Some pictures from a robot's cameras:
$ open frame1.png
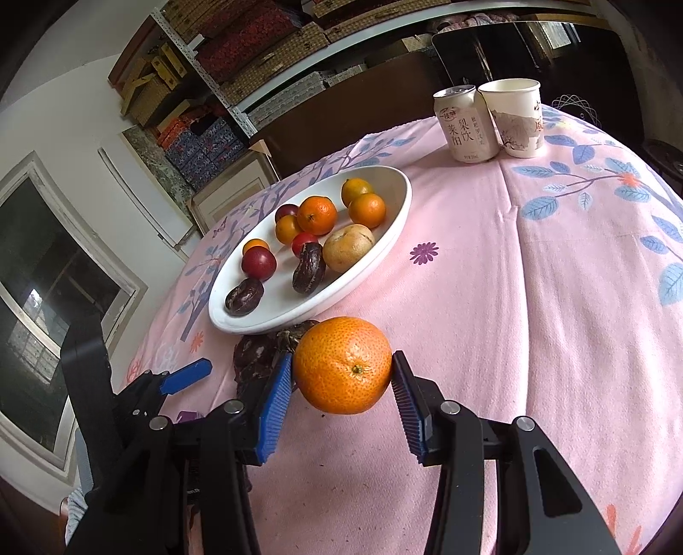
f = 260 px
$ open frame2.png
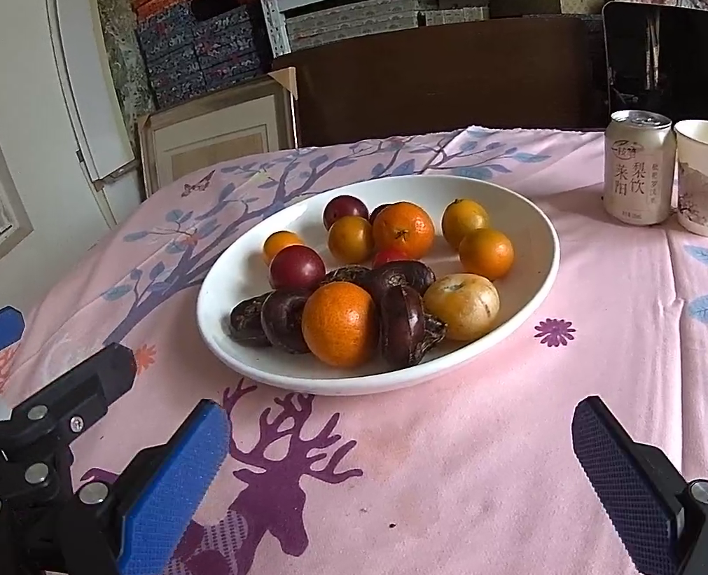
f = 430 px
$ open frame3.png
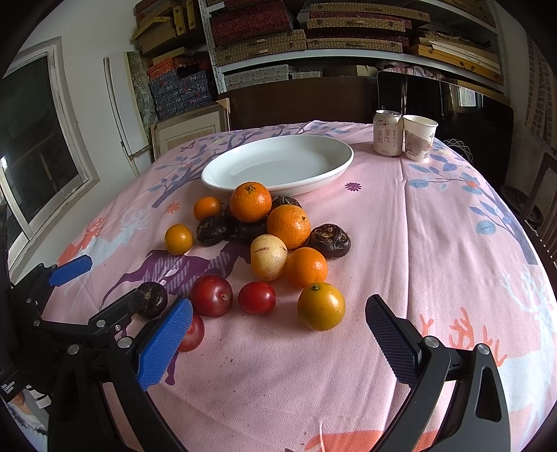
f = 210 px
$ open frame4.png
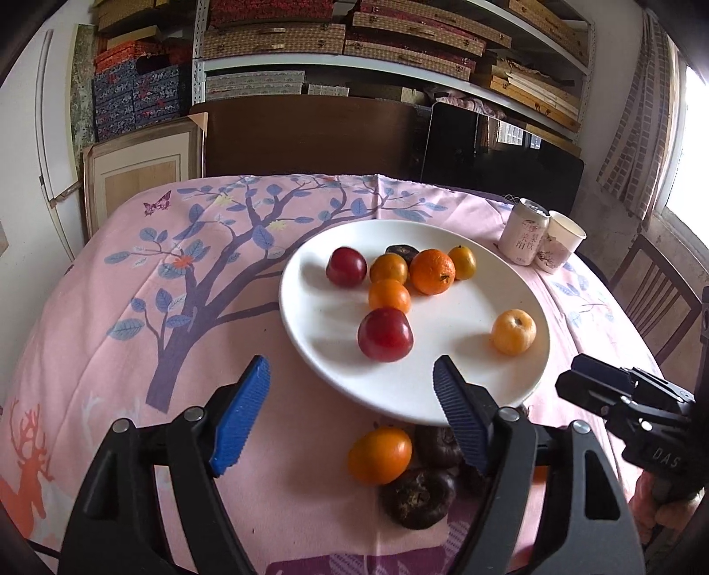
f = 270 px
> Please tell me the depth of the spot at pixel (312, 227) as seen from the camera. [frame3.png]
9.9 in
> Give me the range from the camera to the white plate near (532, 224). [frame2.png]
11.4 in
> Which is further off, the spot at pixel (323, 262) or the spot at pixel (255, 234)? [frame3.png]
the spot at pixel (255, 234)
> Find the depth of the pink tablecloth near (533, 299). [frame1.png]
5.2 in
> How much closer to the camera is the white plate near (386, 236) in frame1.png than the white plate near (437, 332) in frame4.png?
2.2 in
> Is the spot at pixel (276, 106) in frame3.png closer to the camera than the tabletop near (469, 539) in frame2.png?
nope
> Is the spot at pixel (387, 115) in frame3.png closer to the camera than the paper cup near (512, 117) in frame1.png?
nope
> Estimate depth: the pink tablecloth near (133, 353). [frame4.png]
7.0 in
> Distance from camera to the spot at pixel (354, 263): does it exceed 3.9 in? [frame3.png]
yep
